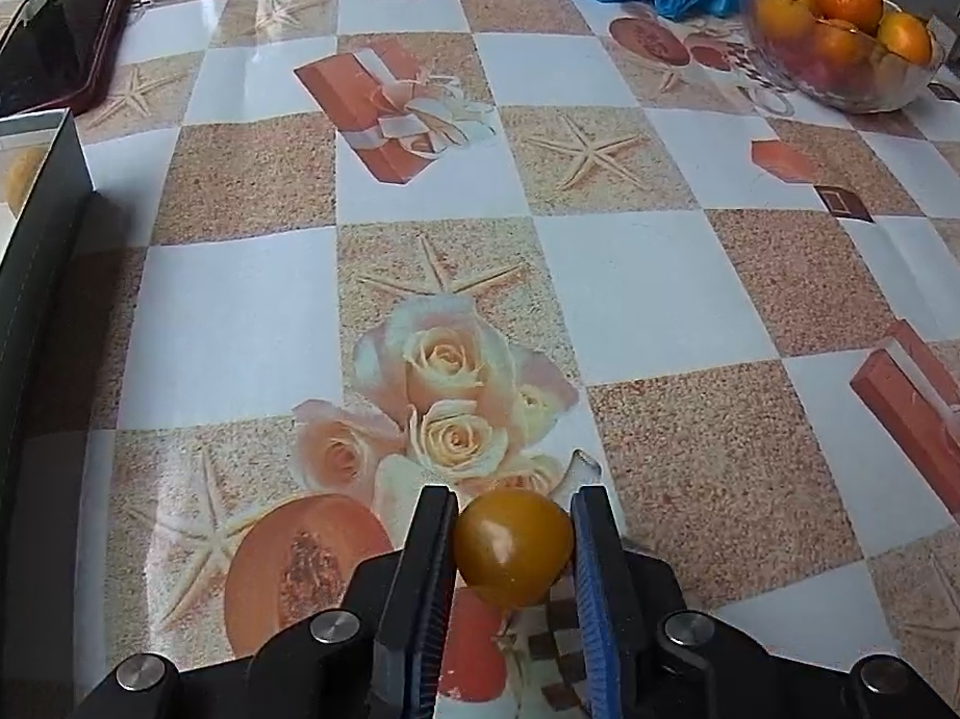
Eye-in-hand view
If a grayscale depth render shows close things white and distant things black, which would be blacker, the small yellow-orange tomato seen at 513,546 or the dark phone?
the dark phone
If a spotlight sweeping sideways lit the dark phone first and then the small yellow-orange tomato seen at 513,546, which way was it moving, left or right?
right
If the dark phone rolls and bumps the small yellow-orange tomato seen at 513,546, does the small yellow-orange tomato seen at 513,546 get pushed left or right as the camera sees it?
right
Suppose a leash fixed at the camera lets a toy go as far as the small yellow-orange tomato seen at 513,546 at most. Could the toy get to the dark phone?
no
